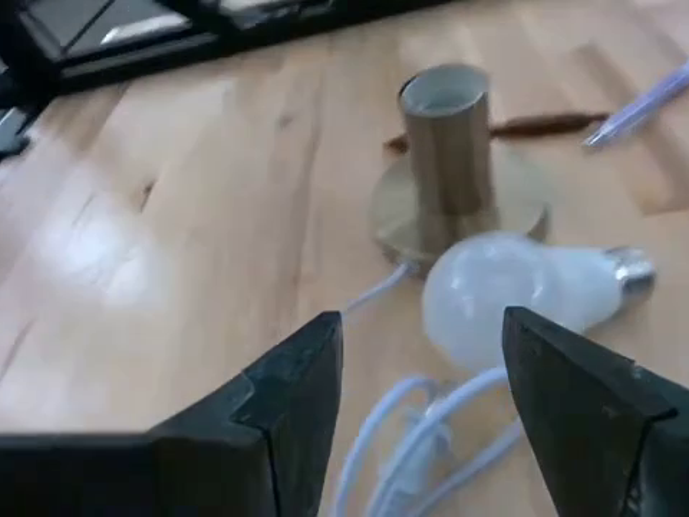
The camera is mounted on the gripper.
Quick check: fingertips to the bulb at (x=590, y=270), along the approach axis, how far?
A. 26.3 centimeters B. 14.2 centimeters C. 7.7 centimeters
C
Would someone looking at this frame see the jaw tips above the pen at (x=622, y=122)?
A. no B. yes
A
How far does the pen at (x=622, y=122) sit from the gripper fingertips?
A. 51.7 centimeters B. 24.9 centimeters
B
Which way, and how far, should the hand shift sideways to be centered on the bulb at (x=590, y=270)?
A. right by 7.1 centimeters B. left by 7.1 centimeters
A
